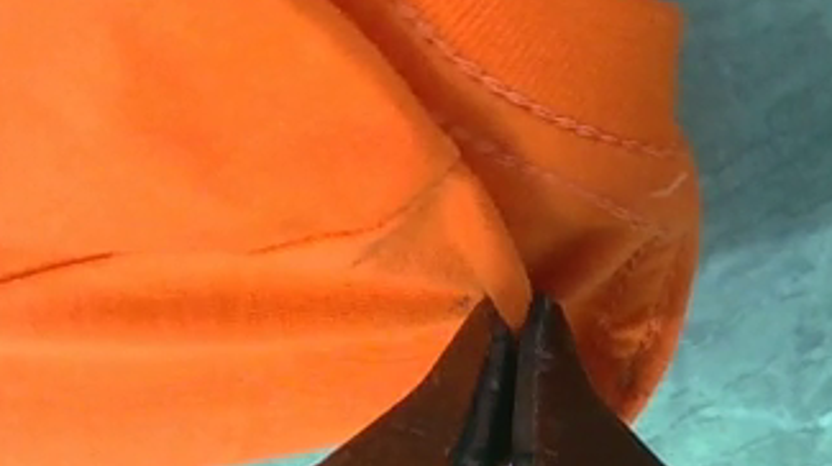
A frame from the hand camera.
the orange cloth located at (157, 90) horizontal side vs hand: left
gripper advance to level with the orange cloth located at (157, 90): 1.1 cm
